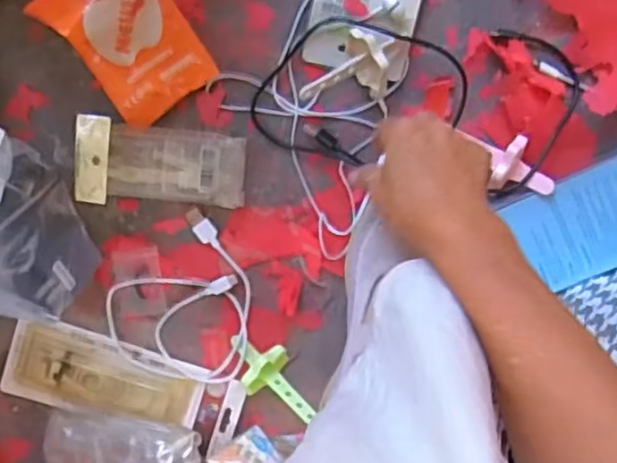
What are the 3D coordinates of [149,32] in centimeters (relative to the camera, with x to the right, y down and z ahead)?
(-12.7, -15.9, 53.6)

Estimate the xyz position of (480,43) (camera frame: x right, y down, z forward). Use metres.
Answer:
(0.134, -0.147, 0.528)

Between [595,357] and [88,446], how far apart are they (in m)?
0.415

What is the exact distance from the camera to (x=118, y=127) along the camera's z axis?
1.816 feet

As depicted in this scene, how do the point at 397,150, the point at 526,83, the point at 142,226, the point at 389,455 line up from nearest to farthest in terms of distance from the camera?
the point at 389,455 → the point at 397,150 → the point at 526,83 → the point at 142,226

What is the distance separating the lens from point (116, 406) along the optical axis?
23.13 inches

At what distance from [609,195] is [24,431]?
0.532 metres

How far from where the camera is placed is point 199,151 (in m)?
0.536

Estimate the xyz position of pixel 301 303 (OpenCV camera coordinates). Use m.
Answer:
(-0.006, 0.060, 0.569)

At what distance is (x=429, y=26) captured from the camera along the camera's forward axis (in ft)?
1.755

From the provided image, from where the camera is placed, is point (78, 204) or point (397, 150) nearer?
point (397, 150)

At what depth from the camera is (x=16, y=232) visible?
50.7 cm

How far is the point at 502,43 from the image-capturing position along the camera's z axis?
1.710 ft

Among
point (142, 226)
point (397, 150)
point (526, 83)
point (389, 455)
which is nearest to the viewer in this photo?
point (389, 455)

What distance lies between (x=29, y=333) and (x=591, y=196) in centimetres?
48.1

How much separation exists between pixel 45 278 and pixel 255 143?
196 mm

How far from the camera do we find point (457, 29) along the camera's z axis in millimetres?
534

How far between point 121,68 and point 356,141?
20.0cm

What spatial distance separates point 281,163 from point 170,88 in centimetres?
10.7

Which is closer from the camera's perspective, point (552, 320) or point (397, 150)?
point (552, 320)

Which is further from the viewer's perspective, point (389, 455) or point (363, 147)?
point (363, 147)

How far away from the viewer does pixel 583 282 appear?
0.528 meters

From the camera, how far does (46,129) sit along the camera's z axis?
0.560 m
